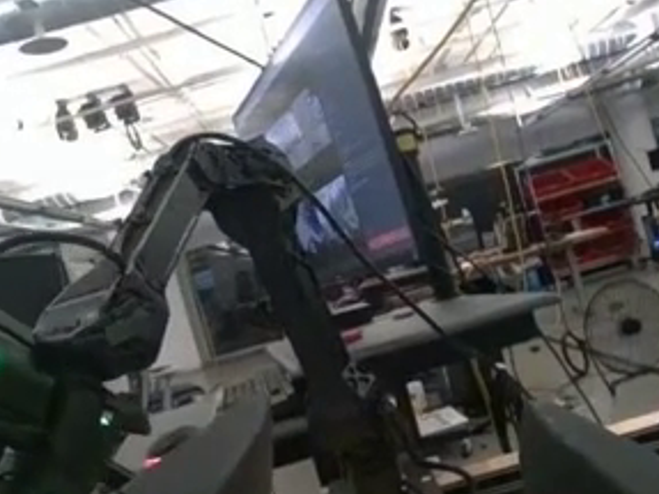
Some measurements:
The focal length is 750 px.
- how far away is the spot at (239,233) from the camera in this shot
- Approx. 69.6 centimetres
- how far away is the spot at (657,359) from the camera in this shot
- Approx. 398.3 centimetres
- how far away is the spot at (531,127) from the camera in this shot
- Approx. 529.9 centimetres
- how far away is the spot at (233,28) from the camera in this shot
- Approx. 493.5 centimetres
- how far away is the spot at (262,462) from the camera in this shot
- Approx. 9.3 centimetres
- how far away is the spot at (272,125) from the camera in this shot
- Approx. 139.6 centimetres
